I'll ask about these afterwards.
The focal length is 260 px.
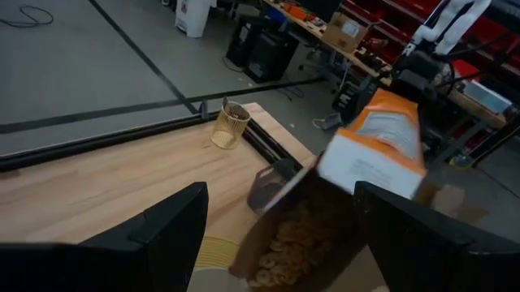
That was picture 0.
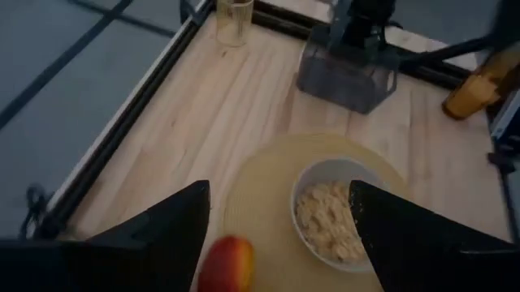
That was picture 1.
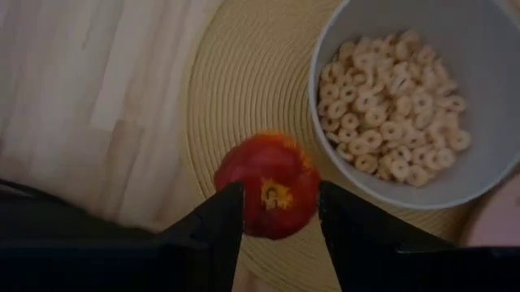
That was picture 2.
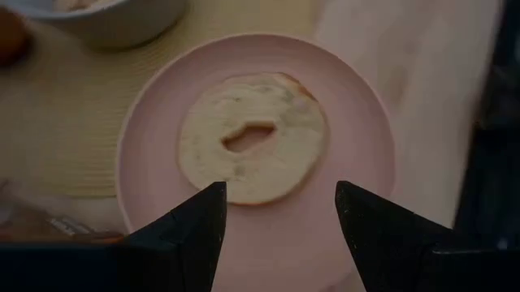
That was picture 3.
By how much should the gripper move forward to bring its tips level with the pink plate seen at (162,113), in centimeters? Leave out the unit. 11.1
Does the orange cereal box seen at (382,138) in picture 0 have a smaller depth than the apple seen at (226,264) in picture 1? yes
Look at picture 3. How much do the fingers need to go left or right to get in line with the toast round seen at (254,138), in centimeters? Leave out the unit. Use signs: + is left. 1.6
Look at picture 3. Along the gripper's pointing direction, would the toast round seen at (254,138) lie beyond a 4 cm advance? yes
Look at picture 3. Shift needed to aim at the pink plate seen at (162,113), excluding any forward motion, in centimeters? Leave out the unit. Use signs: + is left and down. [9.0, -0.9]
